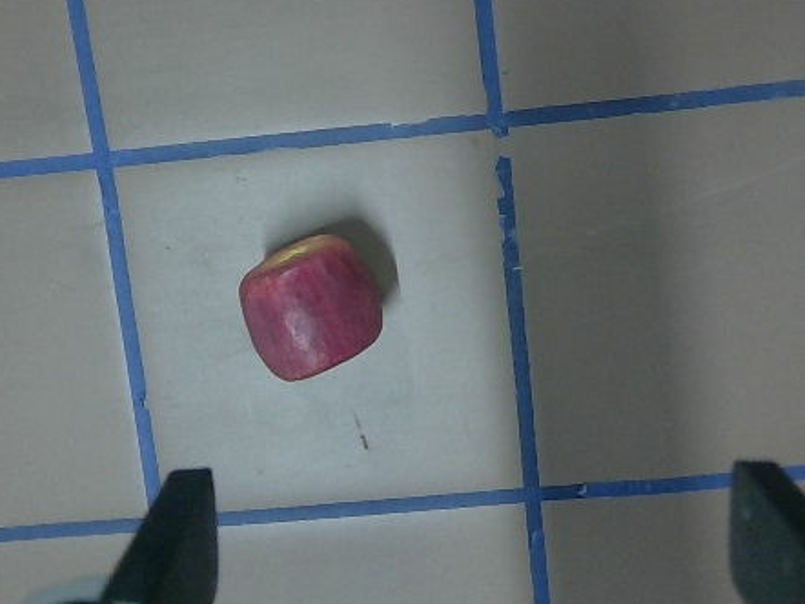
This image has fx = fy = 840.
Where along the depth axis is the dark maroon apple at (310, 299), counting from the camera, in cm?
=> 44.9
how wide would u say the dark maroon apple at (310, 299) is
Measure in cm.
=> 7.2
